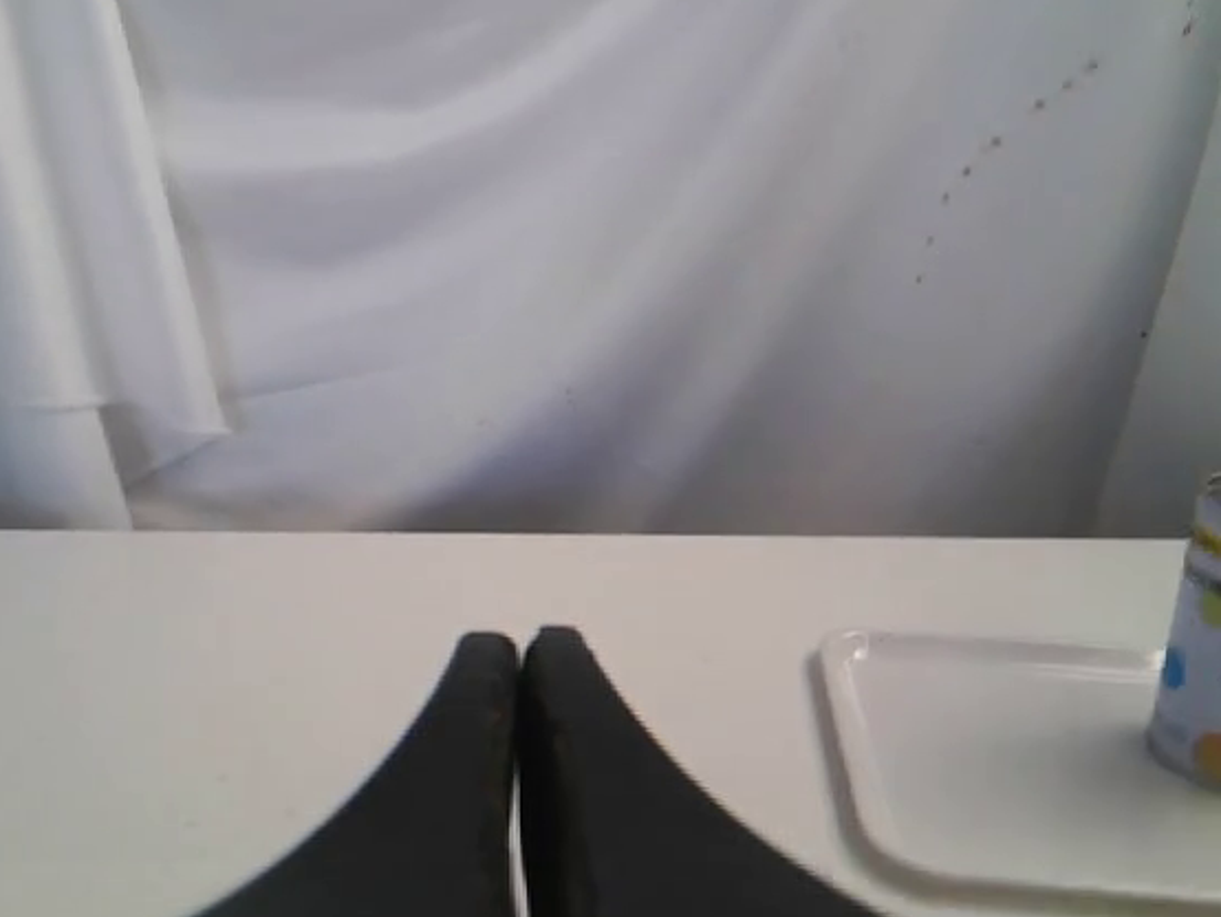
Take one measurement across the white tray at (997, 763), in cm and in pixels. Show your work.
True span: about 16.0 cm
Edges: (839, 753), (1182, 779)
Span in pixels = sqrt((1182 - 839)^2 + (779 - 753)^2) = 344 px
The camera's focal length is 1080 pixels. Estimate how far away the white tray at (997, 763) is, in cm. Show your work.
Depth = focal length * true span / span in pixels = 1080 * 16.0 / 344 = 50.2 cm
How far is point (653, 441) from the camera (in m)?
0.983
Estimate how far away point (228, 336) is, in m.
0.933
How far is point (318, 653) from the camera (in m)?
0.626
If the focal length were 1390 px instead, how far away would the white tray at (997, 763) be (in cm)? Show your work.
Depth = focal length * true span / span in pixels = 1390 * 16.0 / 344 = 64.7 cm
